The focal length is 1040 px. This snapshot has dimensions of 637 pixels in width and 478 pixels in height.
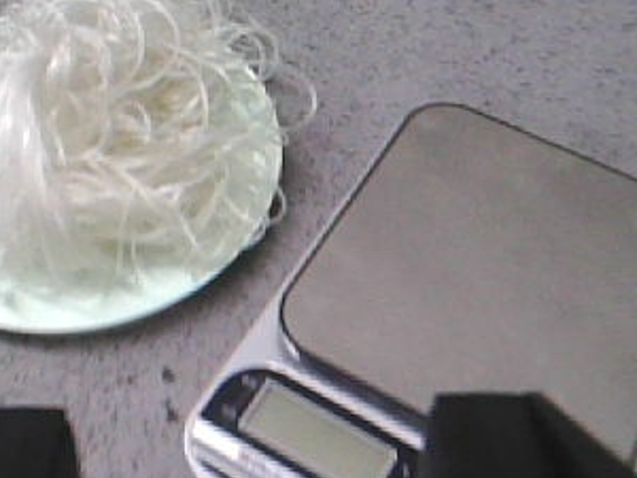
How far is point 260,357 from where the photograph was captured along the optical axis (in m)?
0.40

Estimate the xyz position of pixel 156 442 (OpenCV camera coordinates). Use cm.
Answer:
(-6.2, 7.8, 40.0)

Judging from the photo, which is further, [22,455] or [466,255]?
[466,255]

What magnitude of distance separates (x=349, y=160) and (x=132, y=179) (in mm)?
118

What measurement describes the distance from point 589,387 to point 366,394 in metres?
0.08

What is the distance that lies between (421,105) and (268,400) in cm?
14.9

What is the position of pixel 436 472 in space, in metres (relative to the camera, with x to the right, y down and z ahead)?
(0.012, 0.024, 0.109)

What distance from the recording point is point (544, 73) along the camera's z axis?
20.61 inches

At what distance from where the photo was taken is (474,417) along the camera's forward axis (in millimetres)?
112

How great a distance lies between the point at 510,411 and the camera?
112 mm

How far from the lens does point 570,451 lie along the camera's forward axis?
4.01 inches

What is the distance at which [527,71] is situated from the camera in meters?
0.52

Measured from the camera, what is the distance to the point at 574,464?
0.329 feet

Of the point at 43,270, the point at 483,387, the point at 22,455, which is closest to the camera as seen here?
the point at 22,455

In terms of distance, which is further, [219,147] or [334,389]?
[219,147]

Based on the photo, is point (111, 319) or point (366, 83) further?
point (366, 83)

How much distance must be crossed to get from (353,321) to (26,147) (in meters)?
0.14

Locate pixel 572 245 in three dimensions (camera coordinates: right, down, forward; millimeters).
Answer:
(99, 2, 422)

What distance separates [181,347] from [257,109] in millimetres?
114

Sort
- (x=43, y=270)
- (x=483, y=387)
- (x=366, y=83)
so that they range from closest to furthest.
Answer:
(x=483, y=387), (x=43, y=270), (x=366, y=83)

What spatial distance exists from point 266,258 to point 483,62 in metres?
0.16

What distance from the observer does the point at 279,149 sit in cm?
45.5

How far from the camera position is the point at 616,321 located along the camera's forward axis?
1.324ft
